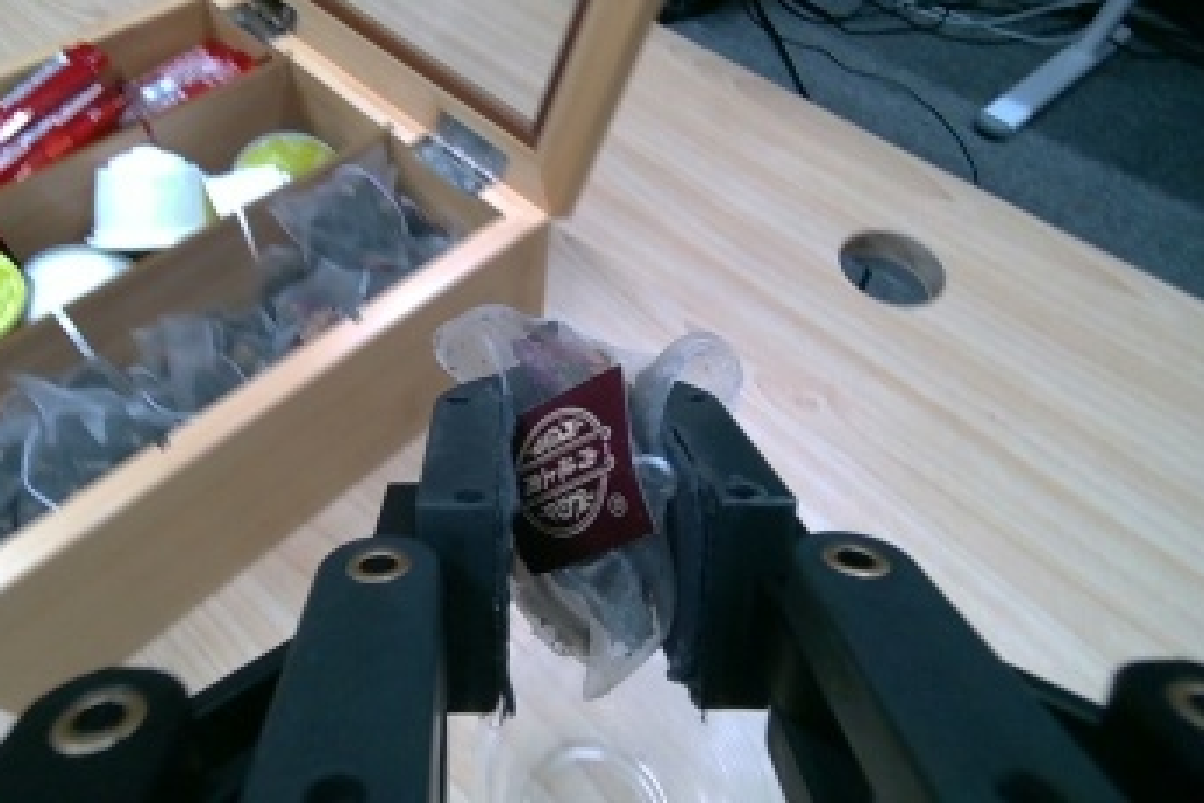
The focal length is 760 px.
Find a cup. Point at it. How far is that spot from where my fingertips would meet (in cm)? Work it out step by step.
Where the fingertips would meet: at (564, 428), depth ≈ 11.2 cm
Cup: at (148, 183), depth ≈ 28.2 cm
Forward = object depth − fingertip depth = 28.2 − 11.2 = 17.0 cm
Right of the fingertips ≈ -14.2 cm
Down from the fingertips ≈ -8.1 cm
Straight-line distance = √(forward² + right² + down²) = √(17.0² + (-14.2)² + (-8.1)²) = 23.6 cm
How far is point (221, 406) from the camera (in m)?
0.224
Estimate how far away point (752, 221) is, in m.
0.380
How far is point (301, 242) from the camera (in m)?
0.280
